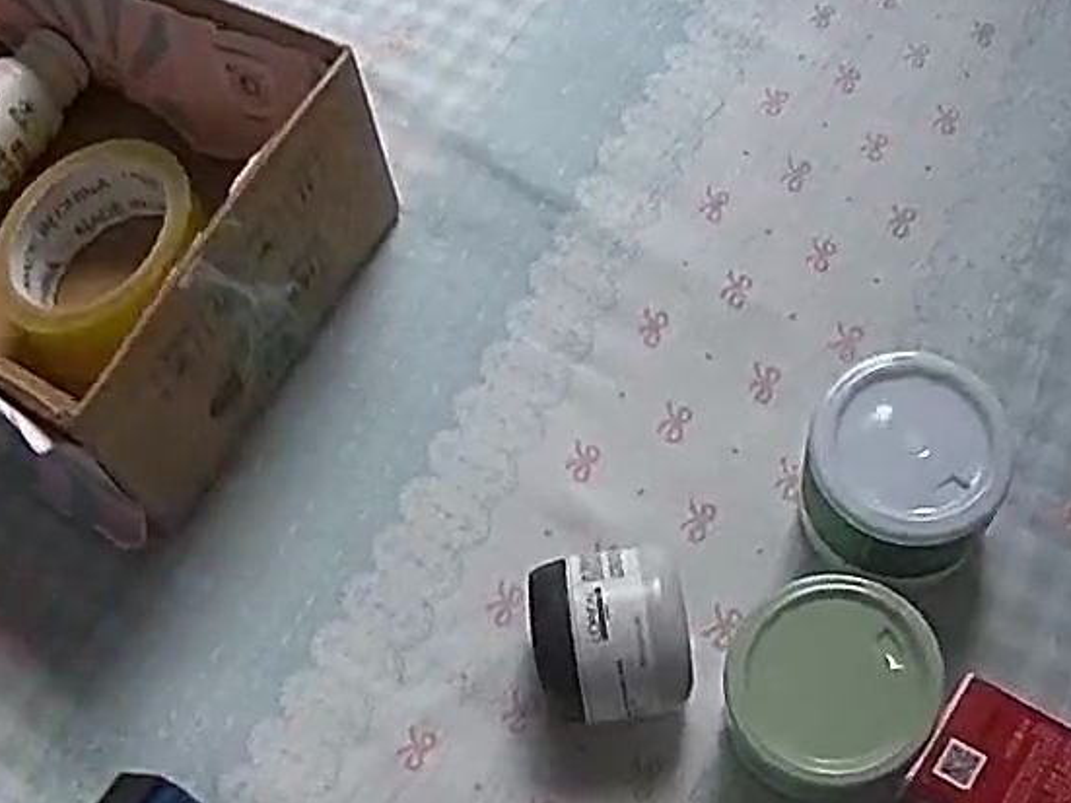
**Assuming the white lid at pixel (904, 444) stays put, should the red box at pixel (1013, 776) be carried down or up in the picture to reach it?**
up

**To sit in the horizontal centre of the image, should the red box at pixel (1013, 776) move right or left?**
left

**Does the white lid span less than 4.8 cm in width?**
no

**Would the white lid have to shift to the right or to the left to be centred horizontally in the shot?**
left

